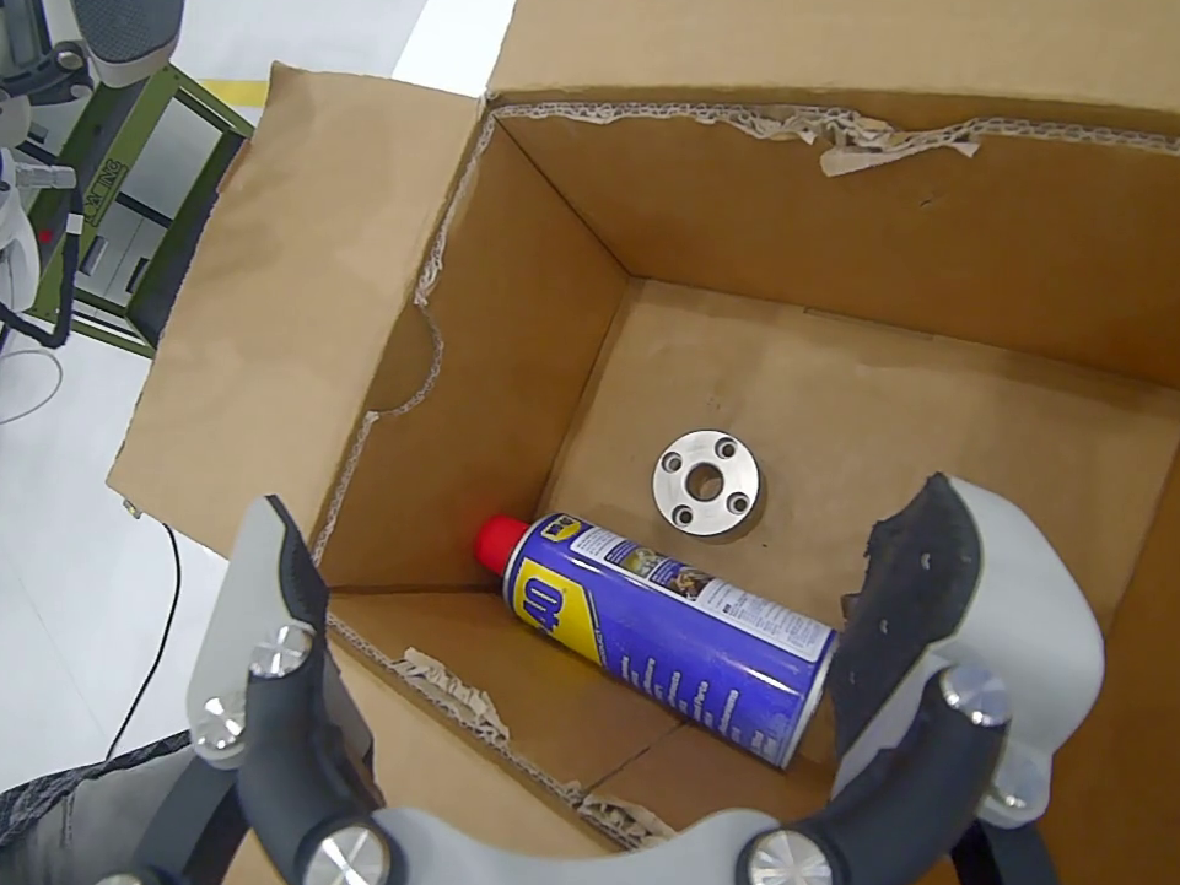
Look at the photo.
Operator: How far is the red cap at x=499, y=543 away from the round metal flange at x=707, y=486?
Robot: About 0.120 m, straight-line.
